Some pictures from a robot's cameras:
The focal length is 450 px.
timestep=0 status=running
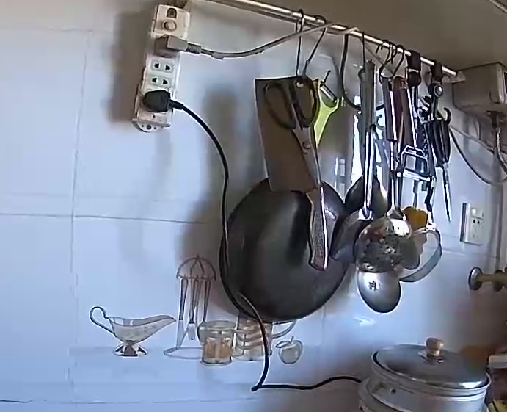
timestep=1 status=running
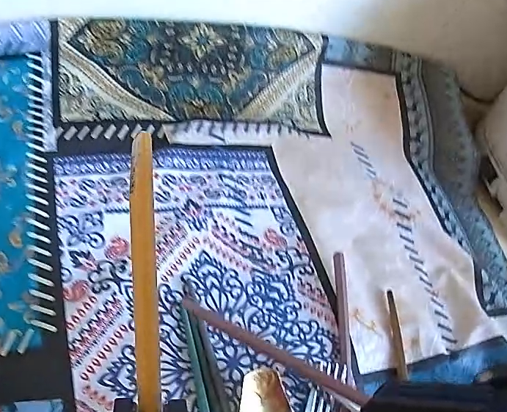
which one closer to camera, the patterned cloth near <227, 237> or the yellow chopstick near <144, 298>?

yellow chopstick

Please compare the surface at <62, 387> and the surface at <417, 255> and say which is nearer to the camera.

surface at <62, 387>

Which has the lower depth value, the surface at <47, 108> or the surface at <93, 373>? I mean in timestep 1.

surface at <93, 373>

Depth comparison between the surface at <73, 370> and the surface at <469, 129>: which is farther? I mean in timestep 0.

surface at <469, 129>

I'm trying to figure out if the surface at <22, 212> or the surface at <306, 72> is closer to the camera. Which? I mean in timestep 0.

surface at <22, 212>

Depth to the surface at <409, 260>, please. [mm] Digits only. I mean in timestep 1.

351

